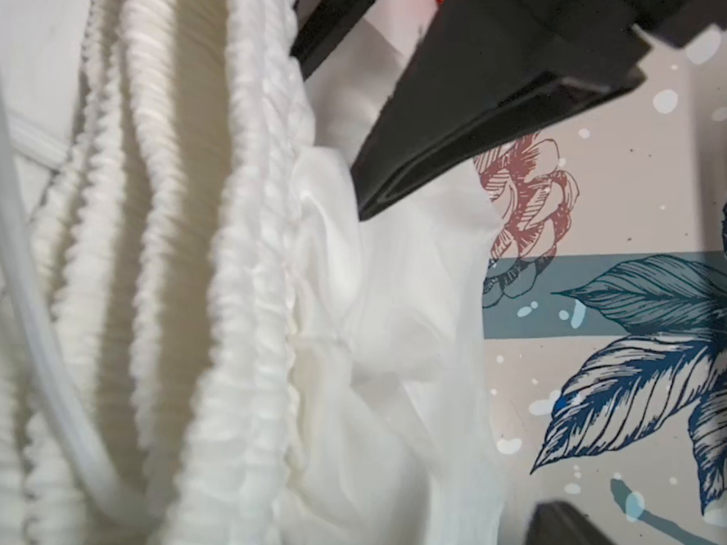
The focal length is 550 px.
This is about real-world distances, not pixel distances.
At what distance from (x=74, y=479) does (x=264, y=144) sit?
2.29 inches

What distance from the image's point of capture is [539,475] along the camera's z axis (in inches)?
25.86

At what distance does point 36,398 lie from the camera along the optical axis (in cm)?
7.9

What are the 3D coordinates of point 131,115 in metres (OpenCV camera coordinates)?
(-0.042, -0.027, 0.094)

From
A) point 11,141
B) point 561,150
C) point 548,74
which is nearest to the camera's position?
point 11,141

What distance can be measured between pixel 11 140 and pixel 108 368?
0.039 metres

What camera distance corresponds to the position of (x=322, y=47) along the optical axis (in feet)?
0.526

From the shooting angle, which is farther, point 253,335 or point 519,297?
point 519,297

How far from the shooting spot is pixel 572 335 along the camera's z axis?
2.100ft

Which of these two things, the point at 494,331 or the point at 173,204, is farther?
the point at 494,331

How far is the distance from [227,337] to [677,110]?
643 millimetres

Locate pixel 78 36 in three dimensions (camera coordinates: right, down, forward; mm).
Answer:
(-55, -42, 95)

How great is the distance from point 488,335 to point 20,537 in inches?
24.08

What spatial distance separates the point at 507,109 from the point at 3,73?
0.106m

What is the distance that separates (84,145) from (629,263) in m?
0.620

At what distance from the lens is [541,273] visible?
641 millimetres

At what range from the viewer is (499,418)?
0.661 meters

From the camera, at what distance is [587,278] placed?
24.92 inches

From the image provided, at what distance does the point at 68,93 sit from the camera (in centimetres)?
9.4

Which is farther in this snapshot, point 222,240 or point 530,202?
point 530,202

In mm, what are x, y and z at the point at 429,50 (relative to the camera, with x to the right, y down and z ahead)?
(14, -47, 124)

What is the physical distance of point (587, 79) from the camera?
0.382ft

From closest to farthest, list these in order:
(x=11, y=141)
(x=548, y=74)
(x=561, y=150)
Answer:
(x=11, y=141) → (x=548, y=74) → (x=561, y=150)
